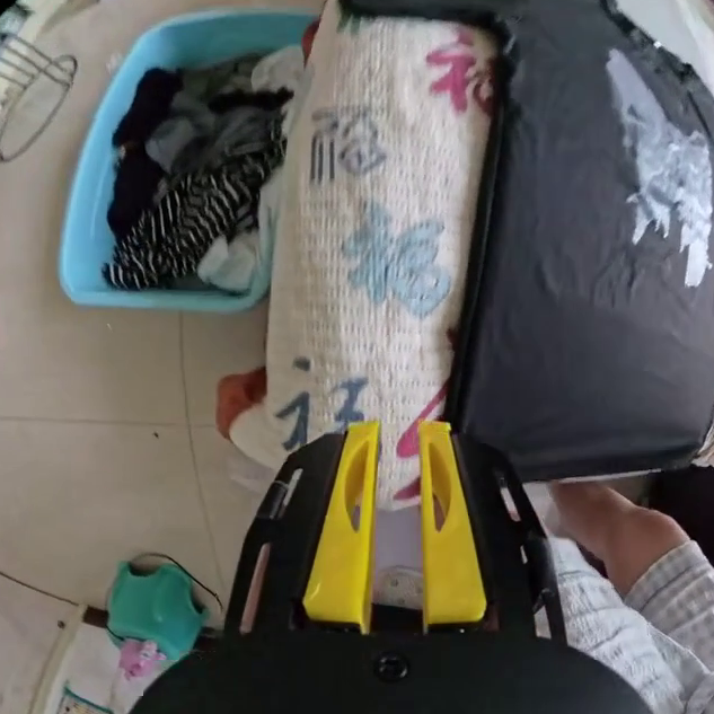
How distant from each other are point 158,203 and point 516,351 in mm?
651

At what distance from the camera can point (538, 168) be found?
0.811 ft

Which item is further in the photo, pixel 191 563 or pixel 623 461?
pixel 191 563

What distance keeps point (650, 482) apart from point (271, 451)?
180.4cm

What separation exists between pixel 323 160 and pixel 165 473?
93.3 cm

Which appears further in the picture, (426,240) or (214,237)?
(214,237)

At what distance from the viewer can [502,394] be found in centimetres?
27.3

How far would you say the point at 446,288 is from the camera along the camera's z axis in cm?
27.1

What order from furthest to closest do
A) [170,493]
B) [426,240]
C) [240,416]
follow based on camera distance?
1. [170,493]
2. [240,416]
3. [426,240]

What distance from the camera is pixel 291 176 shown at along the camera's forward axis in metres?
0.29

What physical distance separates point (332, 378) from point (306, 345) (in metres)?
0.04

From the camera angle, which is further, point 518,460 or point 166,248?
point 166,248

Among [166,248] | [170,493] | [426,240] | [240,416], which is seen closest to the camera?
[426,240]

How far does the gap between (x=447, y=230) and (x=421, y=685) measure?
0.29 meters

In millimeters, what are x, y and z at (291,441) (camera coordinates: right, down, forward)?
(-65, 80, 298)

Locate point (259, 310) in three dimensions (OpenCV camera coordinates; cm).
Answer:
(-24.1, -11.9, 77.9)

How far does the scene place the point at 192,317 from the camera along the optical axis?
0.76 metres

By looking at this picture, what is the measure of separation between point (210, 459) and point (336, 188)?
0.81 m

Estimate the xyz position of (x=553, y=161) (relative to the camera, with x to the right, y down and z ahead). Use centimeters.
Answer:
(18.1, -20.3, 24.6)

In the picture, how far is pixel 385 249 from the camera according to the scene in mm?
262

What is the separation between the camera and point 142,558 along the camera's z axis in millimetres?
864

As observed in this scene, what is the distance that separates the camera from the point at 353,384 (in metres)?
0.27

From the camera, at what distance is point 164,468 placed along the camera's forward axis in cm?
82.1
